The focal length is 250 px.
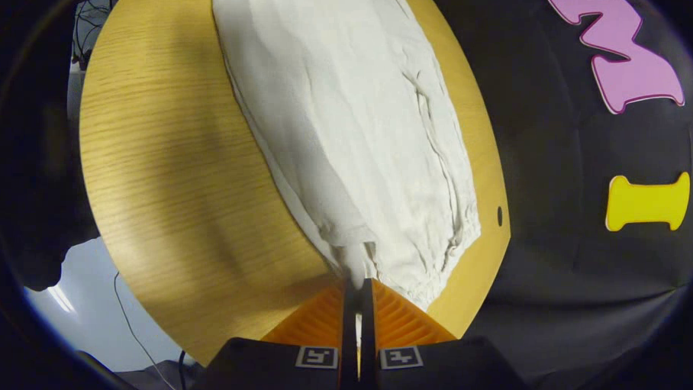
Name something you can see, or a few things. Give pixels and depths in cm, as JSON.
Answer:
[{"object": "counter", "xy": [170, 185], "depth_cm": 9.1}, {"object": "white trousers", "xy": [338, 86], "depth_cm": 14.9}]

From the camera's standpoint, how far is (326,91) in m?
0.14

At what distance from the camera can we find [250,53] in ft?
0.34

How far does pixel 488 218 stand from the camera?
1.390 ft

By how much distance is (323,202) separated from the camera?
135mm

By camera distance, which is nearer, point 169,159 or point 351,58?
point 169,159

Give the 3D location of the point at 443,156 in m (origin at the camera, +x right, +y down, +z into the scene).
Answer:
(0.111, -0.049, 0.259)

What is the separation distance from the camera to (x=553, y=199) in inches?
18.78

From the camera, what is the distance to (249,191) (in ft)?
0.39

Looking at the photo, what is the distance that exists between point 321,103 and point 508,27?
2.304 feet

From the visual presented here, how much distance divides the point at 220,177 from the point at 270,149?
3.2cm

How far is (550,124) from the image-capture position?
414 millimetres

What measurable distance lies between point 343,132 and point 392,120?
0.230ft

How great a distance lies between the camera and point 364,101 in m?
0.17

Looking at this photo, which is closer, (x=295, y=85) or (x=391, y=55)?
(x=295, y=85)

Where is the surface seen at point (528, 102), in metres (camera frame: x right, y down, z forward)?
(0.456, -0.252, 0.443)

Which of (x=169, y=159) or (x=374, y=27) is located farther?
(x=374, y=27)

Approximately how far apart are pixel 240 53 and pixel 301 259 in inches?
5.39
